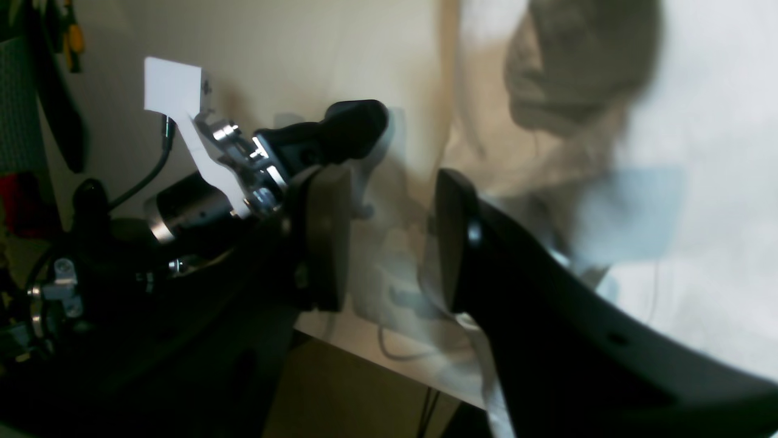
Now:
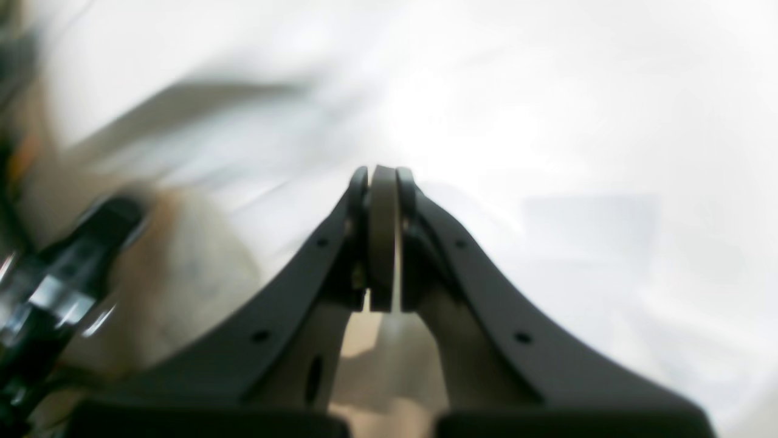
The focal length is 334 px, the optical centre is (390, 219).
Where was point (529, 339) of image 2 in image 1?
on the gripper
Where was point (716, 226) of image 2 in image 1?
out of view
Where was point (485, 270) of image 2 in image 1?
on the gripper
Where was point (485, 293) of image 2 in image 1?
on the gripper
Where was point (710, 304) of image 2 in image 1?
out of view
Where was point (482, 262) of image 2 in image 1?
on the gripper
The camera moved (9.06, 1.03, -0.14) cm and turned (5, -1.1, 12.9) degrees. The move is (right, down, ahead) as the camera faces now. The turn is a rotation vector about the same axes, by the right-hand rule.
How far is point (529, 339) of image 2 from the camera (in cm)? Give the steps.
Match in image 1: it moves with the camera, so can't triangulate
Estimated depth ≈ 5.8 cm
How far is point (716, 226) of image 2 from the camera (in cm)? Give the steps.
Match in image 1: out of view, so can't triangulate
Estimated depth ≈ 14.3 cm
